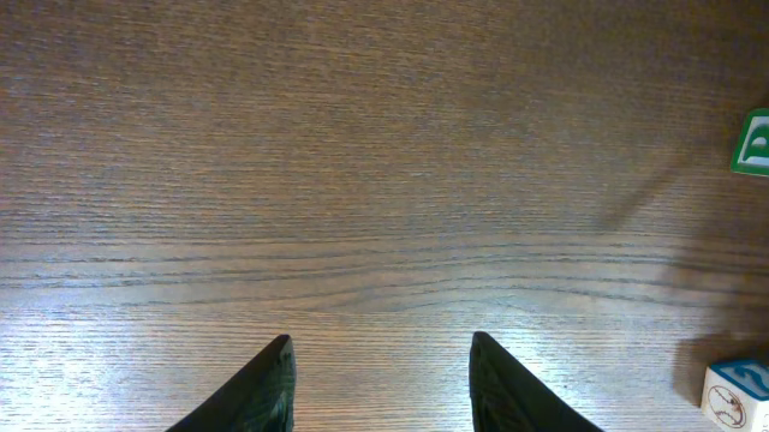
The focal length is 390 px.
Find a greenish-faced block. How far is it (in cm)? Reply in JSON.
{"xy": [751, 154], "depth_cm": 18.4}
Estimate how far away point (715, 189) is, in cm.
19.6
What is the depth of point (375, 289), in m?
0.19
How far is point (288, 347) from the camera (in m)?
0.09
